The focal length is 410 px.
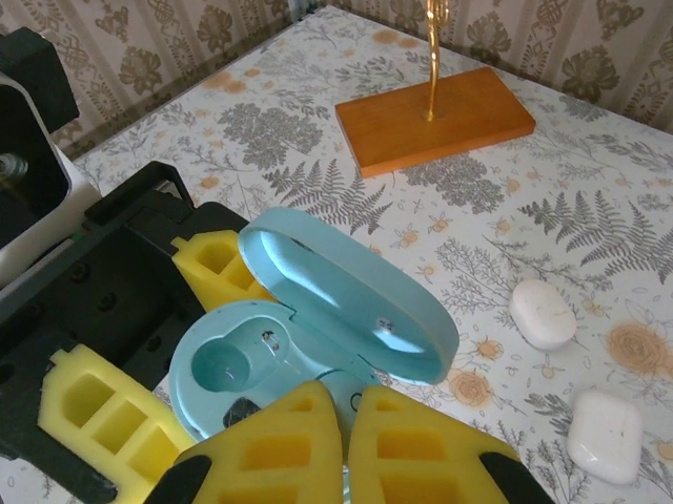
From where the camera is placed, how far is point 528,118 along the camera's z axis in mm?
477

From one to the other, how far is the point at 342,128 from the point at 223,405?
17.85 inches

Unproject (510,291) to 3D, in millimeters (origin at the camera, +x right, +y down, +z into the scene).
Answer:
(157, 37, 376)

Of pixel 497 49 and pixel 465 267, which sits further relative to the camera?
pixel 497 49

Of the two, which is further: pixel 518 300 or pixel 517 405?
pixel 518 300

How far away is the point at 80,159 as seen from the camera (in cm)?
54.5

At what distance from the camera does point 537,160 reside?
0.462 m

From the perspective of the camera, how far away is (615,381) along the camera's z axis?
12.75 inches

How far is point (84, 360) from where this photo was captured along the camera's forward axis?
0.102 meters

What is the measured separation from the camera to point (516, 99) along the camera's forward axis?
49.7cm

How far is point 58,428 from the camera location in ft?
0.310

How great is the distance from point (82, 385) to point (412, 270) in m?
0.327

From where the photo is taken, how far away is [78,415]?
0.327 feet

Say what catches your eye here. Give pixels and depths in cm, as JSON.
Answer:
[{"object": "pale blue earbud", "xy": [341, 395], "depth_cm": 8.6}]

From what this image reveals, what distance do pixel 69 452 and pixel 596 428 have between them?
0.324m

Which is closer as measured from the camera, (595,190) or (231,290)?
(231,290)

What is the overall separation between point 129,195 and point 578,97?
572 millimetres

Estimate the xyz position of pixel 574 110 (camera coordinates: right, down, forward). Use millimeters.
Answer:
(289, -174, 500)
